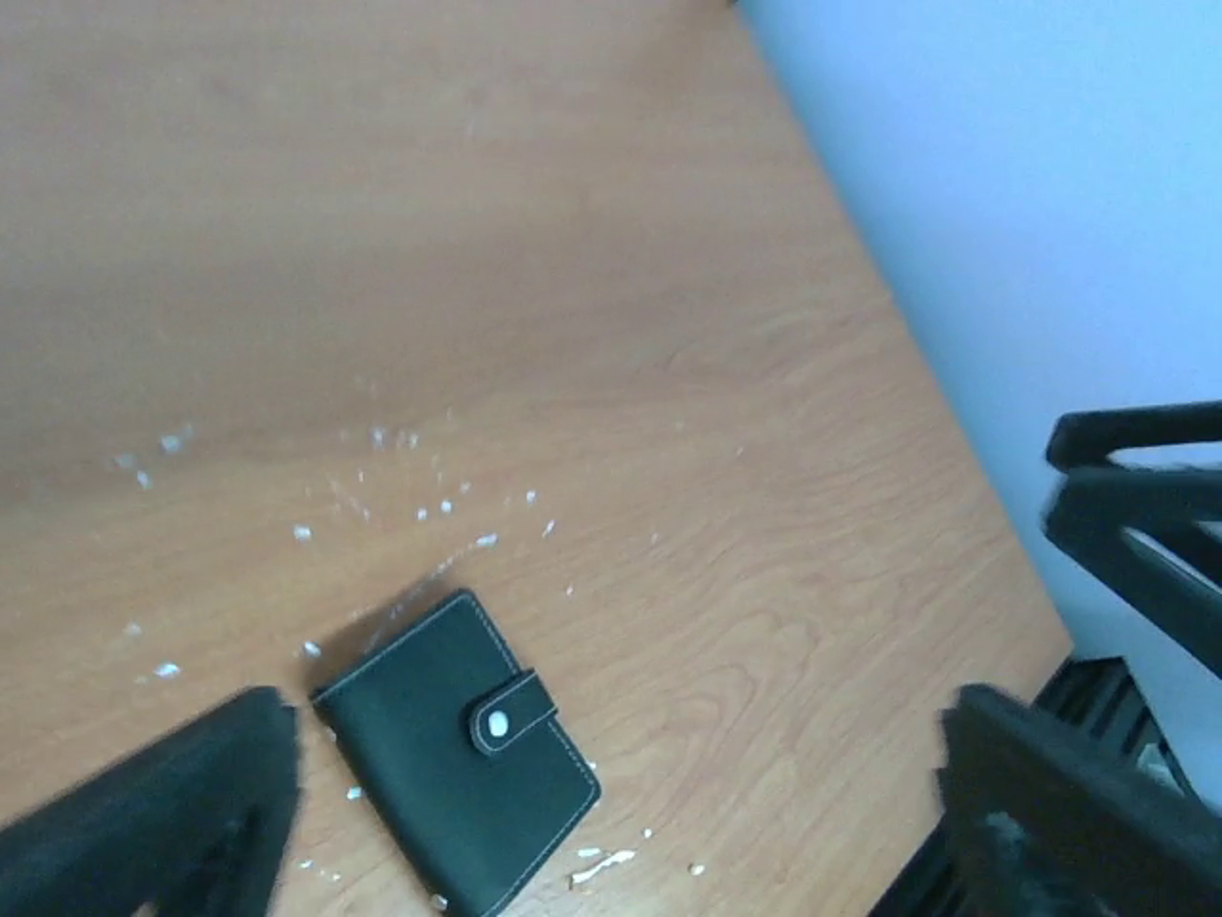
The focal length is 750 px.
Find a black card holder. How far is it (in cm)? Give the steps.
Position in the image: (455, 746)
Endpoints: (391, 644), (539, 866)
Size in pixels = sqrt((539 - 391)**2 + (866 - 644)**2) = 267 px
True size ~ 10.2 cm
Distance = focal length * true size / size in pixels = 750 * 10.2 / 267 = 28.7 cm
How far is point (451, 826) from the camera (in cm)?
27.1
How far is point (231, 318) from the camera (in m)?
0.316
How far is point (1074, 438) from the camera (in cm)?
20.5
